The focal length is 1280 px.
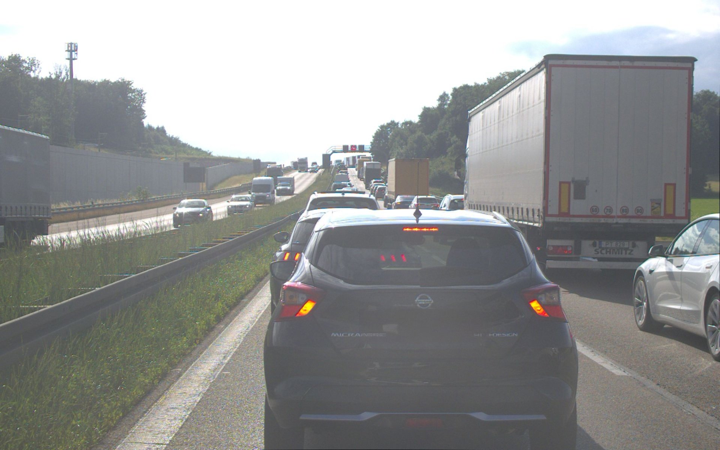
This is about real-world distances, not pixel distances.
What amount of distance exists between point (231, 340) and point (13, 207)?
28.4 m

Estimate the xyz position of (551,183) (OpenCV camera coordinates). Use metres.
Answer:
(3.36, -0.64, 22.32)

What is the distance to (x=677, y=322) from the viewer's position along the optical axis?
14.2 metres

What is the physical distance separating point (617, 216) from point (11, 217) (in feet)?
85.0

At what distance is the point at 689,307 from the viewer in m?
13.6

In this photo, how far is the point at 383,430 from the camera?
665 centimetres

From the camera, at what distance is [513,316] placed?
22.1 ft

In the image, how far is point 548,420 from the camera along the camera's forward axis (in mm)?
6648

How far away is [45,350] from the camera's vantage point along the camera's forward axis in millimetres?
8862

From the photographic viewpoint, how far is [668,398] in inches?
396

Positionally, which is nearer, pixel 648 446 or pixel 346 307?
pixel 346 307

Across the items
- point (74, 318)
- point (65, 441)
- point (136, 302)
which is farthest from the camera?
point (136, 302)

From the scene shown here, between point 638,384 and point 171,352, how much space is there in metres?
4.14

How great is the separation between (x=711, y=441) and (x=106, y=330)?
5.33 m

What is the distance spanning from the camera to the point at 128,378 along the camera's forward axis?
938cm

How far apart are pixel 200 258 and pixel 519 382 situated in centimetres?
1322

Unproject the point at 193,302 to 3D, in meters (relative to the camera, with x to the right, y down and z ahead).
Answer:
(-1.84, 0.92, 14.40)

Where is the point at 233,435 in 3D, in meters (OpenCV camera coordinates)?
(-0.82, 1.40, 8.43)

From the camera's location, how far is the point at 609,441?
8.30 m

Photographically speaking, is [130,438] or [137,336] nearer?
[130,438]

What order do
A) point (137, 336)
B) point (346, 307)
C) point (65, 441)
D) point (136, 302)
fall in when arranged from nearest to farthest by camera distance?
point (346, 307), point (65, 441), point (137, 336), point (136, 302)

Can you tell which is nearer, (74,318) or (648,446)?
(648,446)

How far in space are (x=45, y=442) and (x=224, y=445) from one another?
1053 mm
